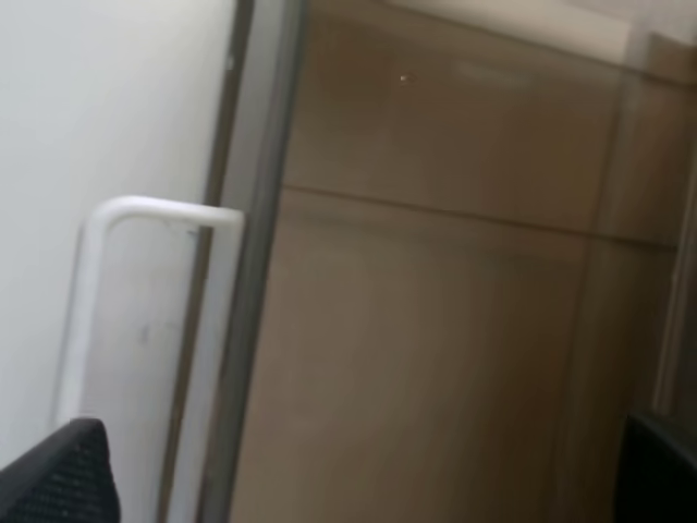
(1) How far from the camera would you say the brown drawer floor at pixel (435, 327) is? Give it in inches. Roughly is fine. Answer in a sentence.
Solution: The distance from the camera to the brown drawer floor at pixel (435, 327) is 10 inches.
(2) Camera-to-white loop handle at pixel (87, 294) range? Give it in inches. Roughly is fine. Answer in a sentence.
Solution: The white loop handle at pixel (87, 294) is at a depth of 9 inches.
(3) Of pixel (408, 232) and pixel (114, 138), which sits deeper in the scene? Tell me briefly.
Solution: For pixel (408, 232) versus pixel (114, 138), the deeper object is pixel (408, 232).
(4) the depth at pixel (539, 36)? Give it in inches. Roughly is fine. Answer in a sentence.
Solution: From where the picture was taken, pixel (539, 36) is about 10 inches away.
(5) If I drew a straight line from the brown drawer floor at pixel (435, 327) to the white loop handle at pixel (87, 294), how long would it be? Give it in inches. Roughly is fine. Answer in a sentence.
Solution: Measured in 3D, the distance from the brown drawer floor at pixel (435, 327) to the white loop handle at pixel (87, 294) is 5 inches.
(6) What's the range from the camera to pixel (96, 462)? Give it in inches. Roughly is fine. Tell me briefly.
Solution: Along the camera's viewing axis, pixel (96, 462) is 4 inches out.
